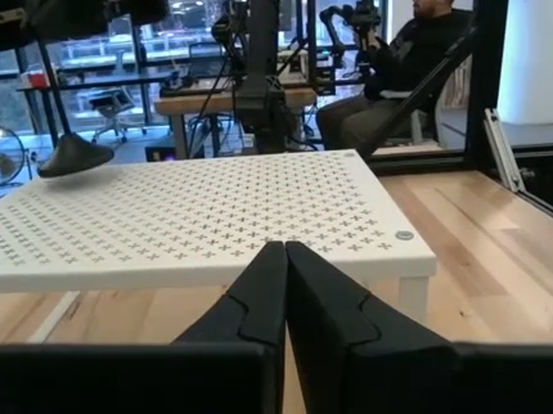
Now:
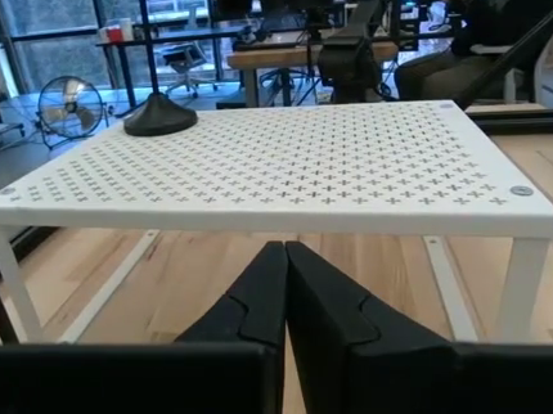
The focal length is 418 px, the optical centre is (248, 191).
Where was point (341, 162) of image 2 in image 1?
[252, 214]
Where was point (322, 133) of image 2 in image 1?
[237, 184]
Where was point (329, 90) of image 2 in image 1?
[251, 136]
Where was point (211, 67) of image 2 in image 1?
[140, 111]
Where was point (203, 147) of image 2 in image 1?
[123, 202]
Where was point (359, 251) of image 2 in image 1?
hidden
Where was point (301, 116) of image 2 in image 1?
[219, 167]
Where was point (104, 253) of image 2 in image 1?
[22, 315]
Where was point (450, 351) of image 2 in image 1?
on the gripper
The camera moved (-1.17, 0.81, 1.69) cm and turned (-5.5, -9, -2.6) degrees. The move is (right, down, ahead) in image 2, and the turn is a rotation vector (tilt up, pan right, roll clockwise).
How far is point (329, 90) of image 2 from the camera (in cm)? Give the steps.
In image 1: (251, 136)
Lens distortion: small
With the camera's turn undone = (251, 136) rotated by (5.5, 9, 2.6) degrees = (321, 95)
Shift in x = 321 − 329 = -8 px, too small to triangulate
Depth ≈ 73.8 cm
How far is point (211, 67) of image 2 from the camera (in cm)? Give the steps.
In image 1: (140, 111)
Lens distortion: small
With the camera's turn undone = (140, 111) rotated by (5.5, 9, 2.6) degrees = (211, 68)
Shift in y = 68 − 67 = 1 px, too small to triangulate
Depth ≈ 470.0 cm
